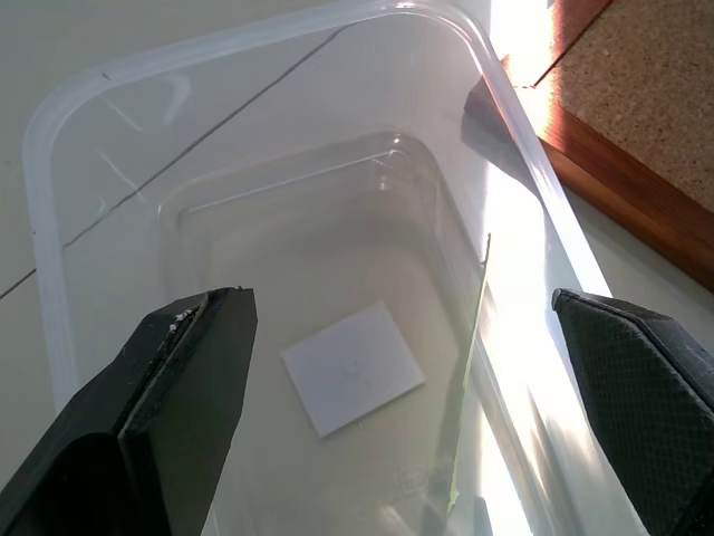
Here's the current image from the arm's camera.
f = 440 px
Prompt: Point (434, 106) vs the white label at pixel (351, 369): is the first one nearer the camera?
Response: no

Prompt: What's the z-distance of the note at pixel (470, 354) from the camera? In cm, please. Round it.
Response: about 16 cm

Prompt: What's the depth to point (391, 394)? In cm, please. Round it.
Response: about 16 cm

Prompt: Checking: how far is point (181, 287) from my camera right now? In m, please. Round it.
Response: about 0.16 m

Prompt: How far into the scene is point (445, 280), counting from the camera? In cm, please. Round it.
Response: about 17 cm

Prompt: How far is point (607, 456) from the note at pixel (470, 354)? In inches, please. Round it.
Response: about 3 in

